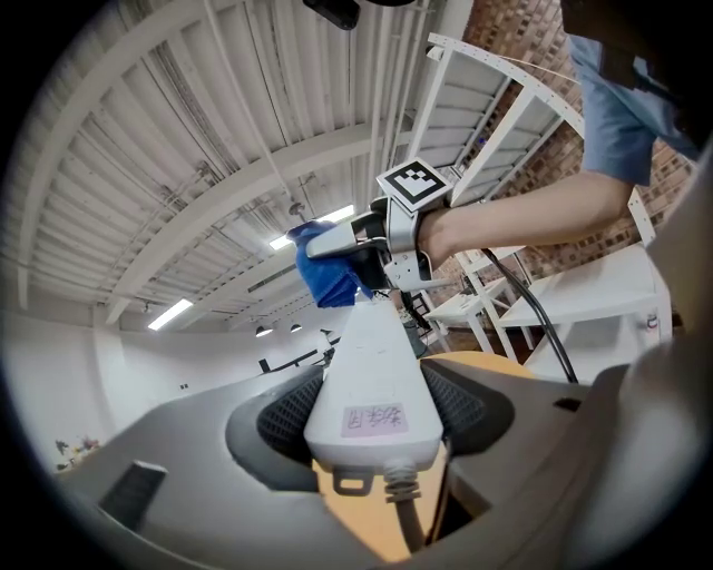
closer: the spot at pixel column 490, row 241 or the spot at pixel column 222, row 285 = the spot at pixel column 490, row 241
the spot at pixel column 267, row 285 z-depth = 329.2 cm
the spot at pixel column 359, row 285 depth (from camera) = 19.9 cm
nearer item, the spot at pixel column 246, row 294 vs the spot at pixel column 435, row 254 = the spot at pixel column 435, row 254
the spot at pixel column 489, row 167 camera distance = 66.3 cm
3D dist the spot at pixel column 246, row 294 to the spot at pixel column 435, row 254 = 435.8 cm
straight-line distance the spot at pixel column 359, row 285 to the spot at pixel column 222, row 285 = 385.6 cm
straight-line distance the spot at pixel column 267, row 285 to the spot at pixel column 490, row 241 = 384.5 cm
